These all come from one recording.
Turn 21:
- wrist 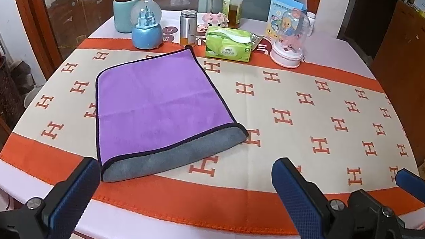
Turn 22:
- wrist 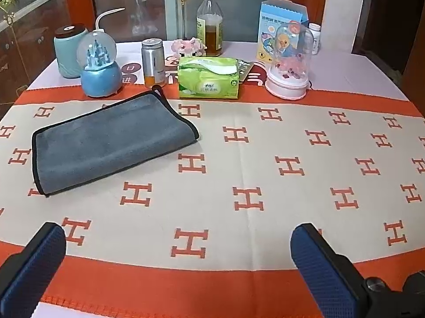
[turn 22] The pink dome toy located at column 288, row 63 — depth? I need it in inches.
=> The depth of the pink dome toy located at column 288, row 63 is 21.8 inches.
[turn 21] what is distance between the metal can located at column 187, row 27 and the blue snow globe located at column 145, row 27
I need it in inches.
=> Between the metal can located at column 187, row 27 and the blue snow globe located at column 145, row 27, the distance is 5.1 inches.
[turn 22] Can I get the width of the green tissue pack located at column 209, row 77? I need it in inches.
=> The real-world width of the green tissue pack located at column 209, row 77 is close to 5.2 inches.
